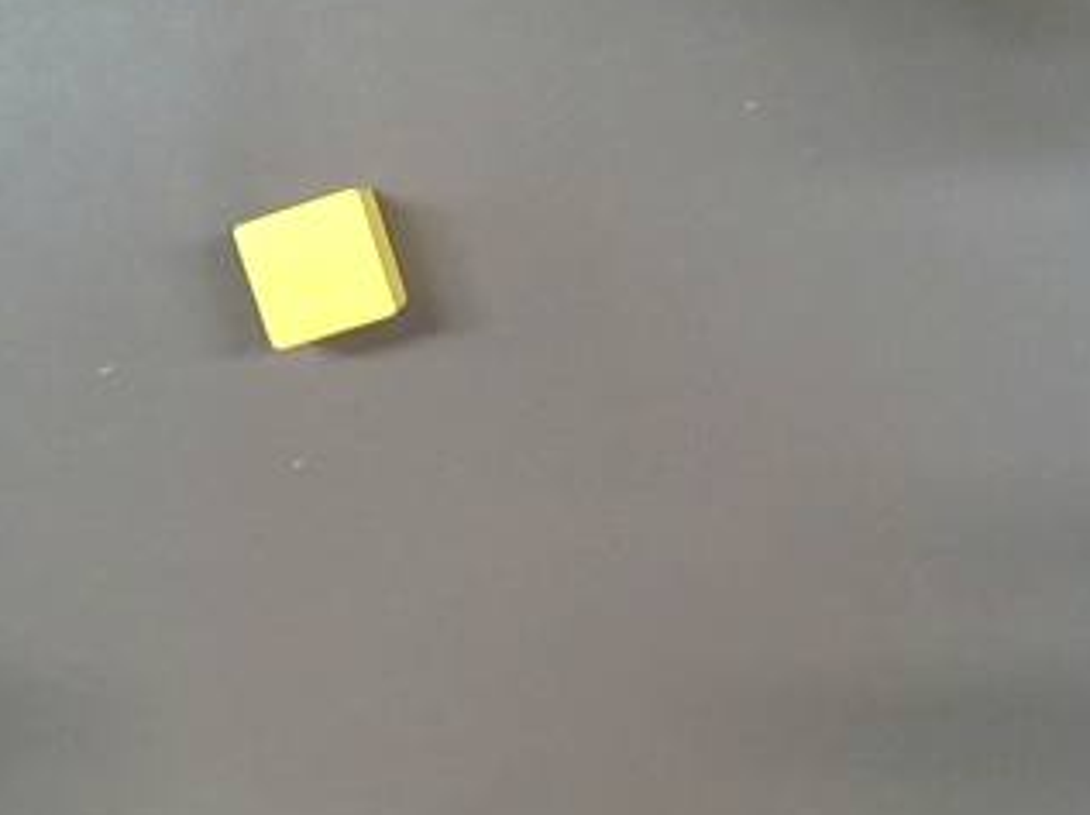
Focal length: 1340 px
Work out how far the block at 321,273 is from the camera's viewpoint. A rough figure will do. Write numbers in words. -> fifty centimetres
How broad is the block at 321,273? A rough figure will do. Write numbers in words. -> five centimetres
